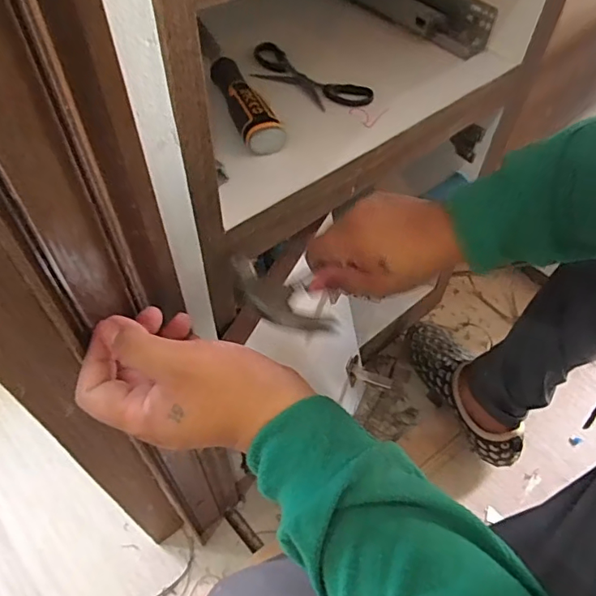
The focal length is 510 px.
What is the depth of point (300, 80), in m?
0.541
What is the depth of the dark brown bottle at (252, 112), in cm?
49.6
